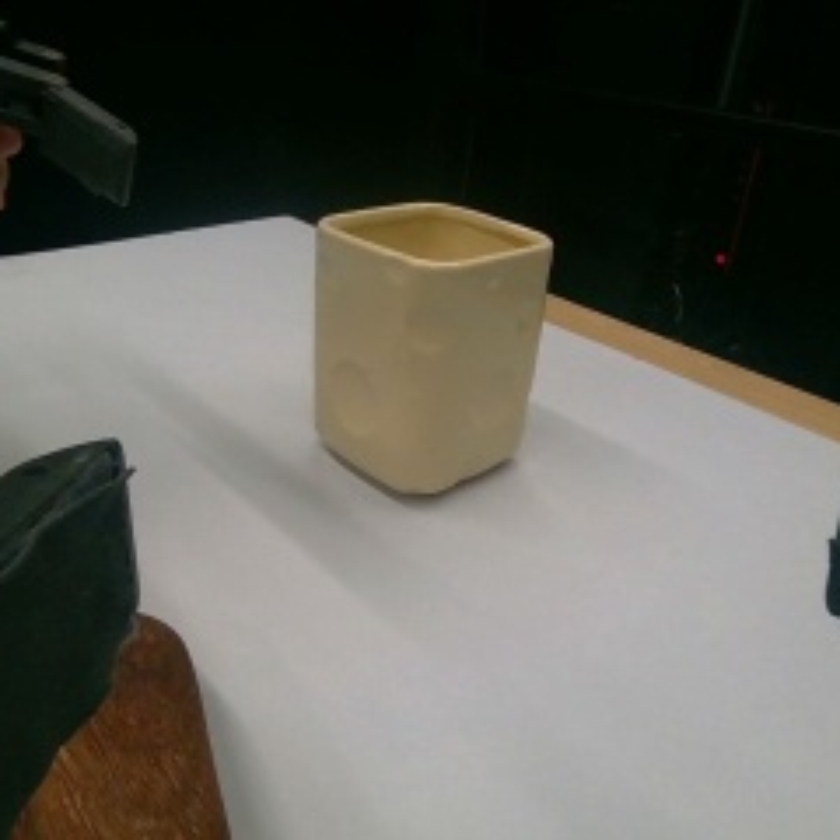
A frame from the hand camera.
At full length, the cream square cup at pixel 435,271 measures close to 14 cm.
